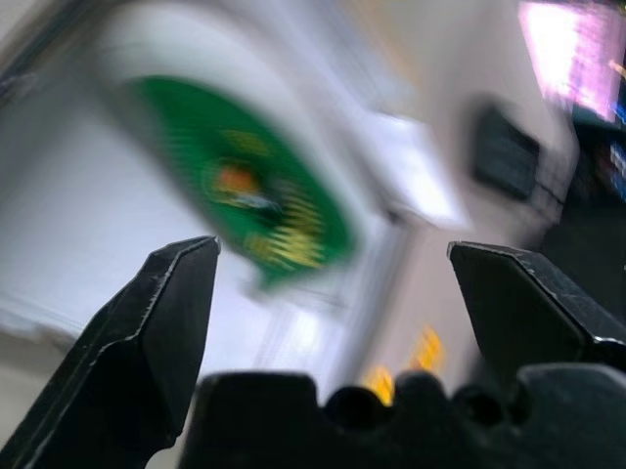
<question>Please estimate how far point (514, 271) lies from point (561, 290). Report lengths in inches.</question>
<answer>0.4 inches</answer>
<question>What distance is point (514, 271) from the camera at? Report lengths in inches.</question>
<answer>3.0 inches</answer>
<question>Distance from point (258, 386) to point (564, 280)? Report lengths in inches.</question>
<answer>2.3 inches</answer>
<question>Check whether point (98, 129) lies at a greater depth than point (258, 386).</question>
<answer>yes</answer>
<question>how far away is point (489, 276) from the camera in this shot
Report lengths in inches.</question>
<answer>3.4 inches</answer>
